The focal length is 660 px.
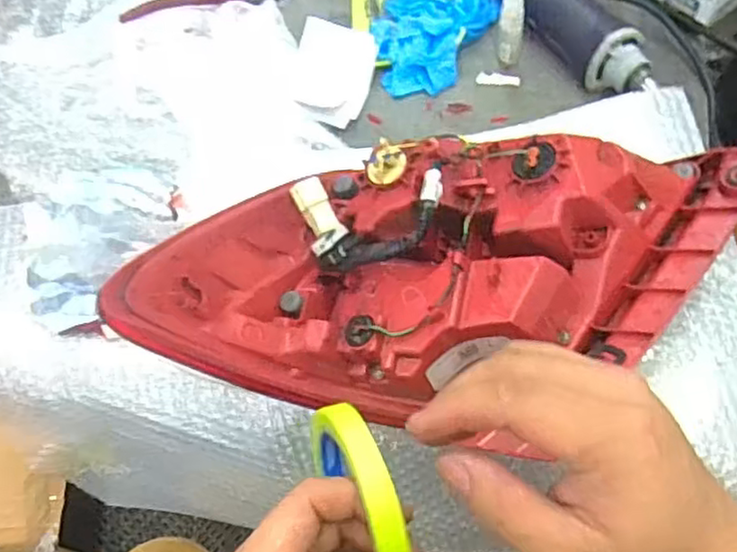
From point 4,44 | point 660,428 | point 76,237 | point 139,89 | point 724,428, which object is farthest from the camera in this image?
point 4,44

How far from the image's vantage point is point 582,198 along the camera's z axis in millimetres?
465

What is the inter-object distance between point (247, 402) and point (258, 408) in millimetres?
10

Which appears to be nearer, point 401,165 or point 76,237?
point 401,165

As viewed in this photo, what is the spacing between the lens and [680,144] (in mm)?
585

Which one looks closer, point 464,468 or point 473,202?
point 464,468

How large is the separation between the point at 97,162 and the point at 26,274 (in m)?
0.13

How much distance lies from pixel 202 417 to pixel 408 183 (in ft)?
0.83

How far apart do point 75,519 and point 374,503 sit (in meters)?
0.98

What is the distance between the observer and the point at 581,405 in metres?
0.24

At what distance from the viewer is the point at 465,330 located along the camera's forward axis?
442 millimetres

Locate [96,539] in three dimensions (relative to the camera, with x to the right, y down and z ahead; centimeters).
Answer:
(-44.8, 43.9, 107.4)

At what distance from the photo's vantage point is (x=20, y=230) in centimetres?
62.6

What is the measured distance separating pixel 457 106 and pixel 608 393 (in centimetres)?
48.7

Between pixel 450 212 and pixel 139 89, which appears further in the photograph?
pixel 139 89

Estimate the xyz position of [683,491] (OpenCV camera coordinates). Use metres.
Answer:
(0.120, 0.082, 0.239)

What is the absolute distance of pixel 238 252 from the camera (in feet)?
1.55

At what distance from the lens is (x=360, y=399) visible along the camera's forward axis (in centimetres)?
47.8

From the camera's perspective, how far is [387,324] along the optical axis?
462 millimetres

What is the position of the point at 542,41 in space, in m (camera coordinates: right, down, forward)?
(0.176, -0.232, 0.686)

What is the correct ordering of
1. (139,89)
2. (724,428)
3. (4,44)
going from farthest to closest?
(4,44)
(139,89)
(724,428)

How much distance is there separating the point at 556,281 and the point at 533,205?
57 millimetres

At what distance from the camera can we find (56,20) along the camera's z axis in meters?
0.77
